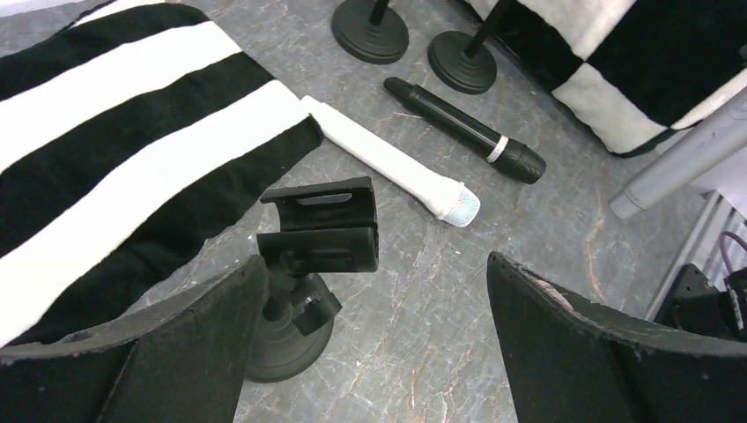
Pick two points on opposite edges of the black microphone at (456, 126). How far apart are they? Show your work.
Actual size ≈ 22.9 cm
Edge pixels: (385, 87), (541, 174)
Apparent size = √((541 − 385)² + (174 − 87)²) = 179 px
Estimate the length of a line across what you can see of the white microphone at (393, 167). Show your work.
Actual size ≈ 20.1 cm
Edge pixels: (319, 124), (475, 215)
Apparent size = √((475 − 319)² + (215 − 124)²) = 181 px
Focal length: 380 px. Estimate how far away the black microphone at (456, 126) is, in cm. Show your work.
Depth = focal length × actual size ÷ apparent size = 380 × 22.9 ÷ 179 = 48.6 cm
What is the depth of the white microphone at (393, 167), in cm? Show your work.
Depth = focal length × actual size ÷ apparent size = 380 × 20.1 ÷ 181 = 42.2 cm
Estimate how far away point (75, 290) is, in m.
0.284
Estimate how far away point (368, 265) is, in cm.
16.3
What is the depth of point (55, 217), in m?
0.299
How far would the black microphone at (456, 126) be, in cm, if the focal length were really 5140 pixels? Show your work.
Depth = focal length × actual size ÷ apparent size = 5140 × 22.9 ÷ 179 = 657.6 cm
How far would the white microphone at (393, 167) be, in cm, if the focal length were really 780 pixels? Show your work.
Depth = focal length × actual size ÷ apparent size = 780 × 20.1 ÷ 181 = 86.6 cm
